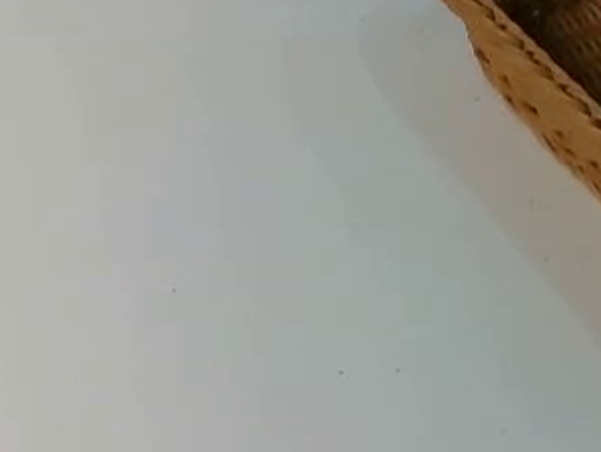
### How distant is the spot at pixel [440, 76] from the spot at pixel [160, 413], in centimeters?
The distance is about 24.3 centimeters.

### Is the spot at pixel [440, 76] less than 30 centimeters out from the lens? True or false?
False.

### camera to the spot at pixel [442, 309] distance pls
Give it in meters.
The camera is 0.508 meters from the spot at pixel [442, 309].

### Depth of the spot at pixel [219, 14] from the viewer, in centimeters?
67.7 centimeters or so.

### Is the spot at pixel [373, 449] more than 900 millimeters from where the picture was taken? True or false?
False.

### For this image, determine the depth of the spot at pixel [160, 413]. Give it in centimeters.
Its depth is about 47.3 centimeters.

